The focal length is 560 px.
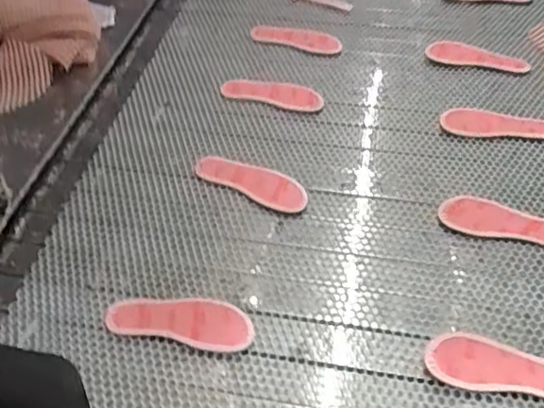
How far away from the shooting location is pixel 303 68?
1.29m

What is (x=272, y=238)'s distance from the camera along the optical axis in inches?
38.33

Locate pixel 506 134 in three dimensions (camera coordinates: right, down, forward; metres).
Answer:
(0.468, -0.138, 1.110)

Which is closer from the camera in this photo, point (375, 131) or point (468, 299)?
point (468, 299)

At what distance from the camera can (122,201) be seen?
1.04 m

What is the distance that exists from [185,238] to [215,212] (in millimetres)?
77

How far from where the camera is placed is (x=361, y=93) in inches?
47.81

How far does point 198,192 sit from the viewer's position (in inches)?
41.00

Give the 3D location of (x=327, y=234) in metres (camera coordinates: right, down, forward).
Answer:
(0.097, 0.054, 0.980)

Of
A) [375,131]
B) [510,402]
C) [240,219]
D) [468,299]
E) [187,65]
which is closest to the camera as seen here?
[510,402]

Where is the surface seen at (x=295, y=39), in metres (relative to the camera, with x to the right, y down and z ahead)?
(0.055, -0.394, 1.331)

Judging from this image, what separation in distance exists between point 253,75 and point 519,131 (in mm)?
587

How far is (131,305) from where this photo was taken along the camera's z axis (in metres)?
0.88

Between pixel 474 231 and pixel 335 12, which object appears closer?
pixel 474 231

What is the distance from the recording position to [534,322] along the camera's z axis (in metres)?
0.85

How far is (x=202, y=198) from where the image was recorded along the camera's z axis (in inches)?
40.69

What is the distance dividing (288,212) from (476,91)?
0.52 metres

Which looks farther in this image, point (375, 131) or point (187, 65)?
point (187, 65)

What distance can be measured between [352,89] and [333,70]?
0.09 metres

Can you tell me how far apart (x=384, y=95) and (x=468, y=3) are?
42.5cm

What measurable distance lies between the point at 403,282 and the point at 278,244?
0.22 metres

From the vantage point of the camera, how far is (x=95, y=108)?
1.25 m

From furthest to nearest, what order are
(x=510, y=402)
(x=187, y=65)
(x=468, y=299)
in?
(x=187, y=65) → (x=468, y=299) → (x=510, y=402)
